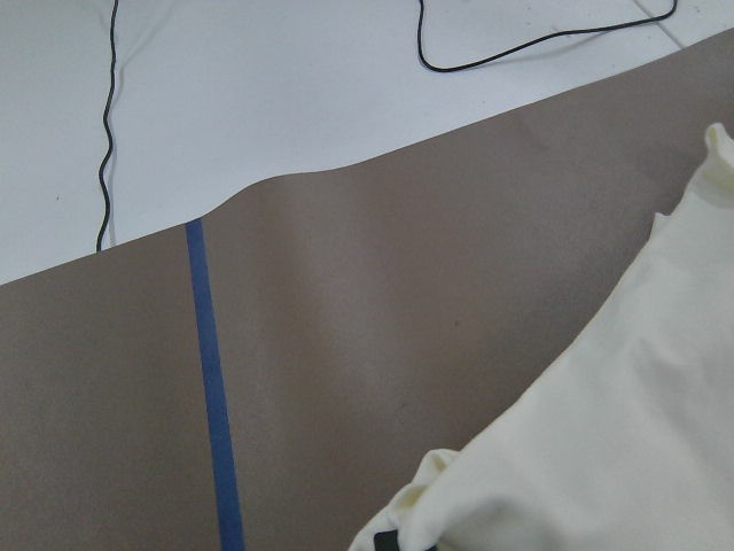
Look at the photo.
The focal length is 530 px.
distance from camera to pixel 560,470?
18.5 centimeters.
How far is pixel 83,243 from where the picture was taken?
47.4 centimeters.
Which is farther from the spot the photo was taken from, pixel 25,373 or pixel 153,53?
Pixel 153,53.
What's the depth of pixel 610,86 in this frame?
31.2 centimeters.
55 centimeters: is pixel 168,489 farther than that from the camera?
Nope.
Depth reading at pixel 729,501?
19.0 centimeters.
Please compute the straight-line distance between pixel 83,243 and pixel 560,470.
44.2 centimeters.
